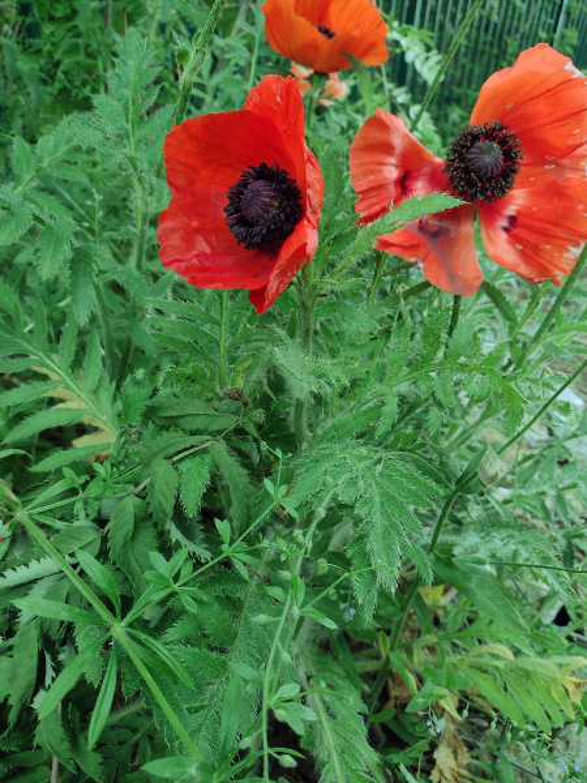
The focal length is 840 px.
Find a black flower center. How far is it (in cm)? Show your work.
Location: (264, 206)
Opposite edges: (251, 249), (275, 163)
Size in pixels = √((275 − 251)² + (249 − 163)²) = 89 px
Real size ≈ 4.8 cm
Depth = focal length × real size ÷ size in pixels = 840 × 4.8 ÷ 89 = 45.3 cm
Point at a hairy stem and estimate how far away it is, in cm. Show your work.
Location: (305, 349)
Opposite edges: (300, 444), (308, 265)
Size in pixels = √((308 − 300)² + (444 − 265)²) = 179 px
Real size ≈ 9.2 cm
Depth = focal length × real size ÷ size in pixels = 840 × 9.2 ÷ 179 = 43.2 cm
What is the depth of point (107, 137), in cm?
51.1
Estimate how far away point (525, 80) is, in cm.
49.5
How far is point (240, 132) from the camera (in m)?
0.448
